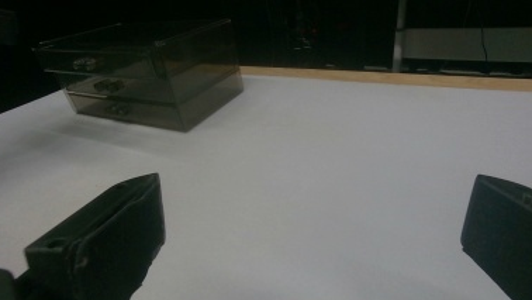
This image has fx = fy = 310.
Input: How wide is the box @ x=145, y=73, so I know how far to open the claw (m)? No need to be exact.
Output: 0.26
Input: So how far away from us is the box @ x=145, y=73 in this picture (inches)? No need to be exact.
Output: 14
